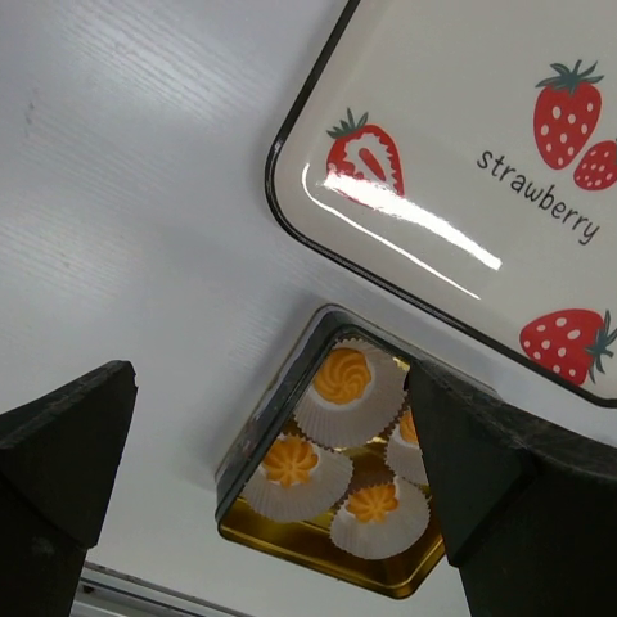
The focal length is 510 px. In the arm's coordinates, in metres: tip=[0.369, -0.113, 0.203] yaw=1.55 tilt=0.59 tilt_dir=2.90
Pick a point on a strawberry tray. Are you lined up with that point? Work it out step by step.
Strawberry tray: pixel (481, 142)
Where the gripper would land: (239, 252)
Offset right in the picture ≈ 0.158 m
Offset up in the picture ≈ 0.067 m
Picture right, in the arm's axes = (cos(yaw), sin(yaw)) = (cos(1.55), sin(1.55)) = (0.021, 1.000)
Picture up, in the arm's axes = (-sin(yaw), cos(yaw)) = (-1.000, 0.021)
Move = offset right × picture right + offset up × picture up = 0.158 × (0.021, 1.000) + 0.067 × (-1.000, 0.021) = (-0.064, 0.159) m
Goal = tip + move = (0.369, -0.113) + (-0.064, 0.159) = (0.305, 0.046) m
Distance to move = √((-0.064)² + 0.159²) = 0.171 m
Lined up (within 0.02 m)? 0.171 ≥ 0.02, so no
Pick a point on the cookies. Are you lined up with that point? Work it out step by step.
Cookies: pixel (341, 377)
Where the gripper would land: (239, 252)
Offset right in the picture ≈ 0.067 m
Offset up in the picture ≈ -0.089 m
Picture right, in the arm's axes = (cos(yaw), sin(yaw)) = (cos(1.55), sin(1.55)) = (0.021, 1.000)
Picture up, in the arm's axes = (-sin(yaw), cos(yaw)) = (-1.000, 0.021)
Move = offset right × picture right + offset up × picture up = 0.067 × (0.021, 1.000) + (-0.089) × (-1.000, 0.021) = (0.090, 0.065) m
Goal = tip + move = (0.369, -0.113) + (0.090, 0.065) = (0.459, -0.048) m
Distance to move = √(0.090² + 0.065²) = 0.111 m
Lined up (within 0.02 m)? 0.111 ≥ 0.02, so no
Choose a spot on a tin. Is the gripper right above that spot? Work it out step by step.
Tin: pixel (256, 432)
Where the gripper would land: (239, 252)
Offset right in the picture ≈ 0.005 m
Offset up in the picture ≈ -0.120 m
Picture right, in the arm's axes = (cos(yaw), sin(yaw)) = (cos(1.55), sin(1.55)) = (0.021, 1.000)
Picture up, in the arm's axes = (-sin(yaw), cos(yaw)) = (-1.000, 0.021)
Move = offset right × picture right + offset up × picture up = 0.005 × (0.021, 1.000) + (-0.120) × (-1.000, 0.021) = (0.120, 0.002) m
Goal = tip + move = (0.369, -0.113) + (0.120, 0.002) = (0.489, -0.111) m
Distance to move = √(0.120² + 0.002²) = 0.120 m
Lined up (within 0.02 m)? 0.120 ≥ 0.02, so no
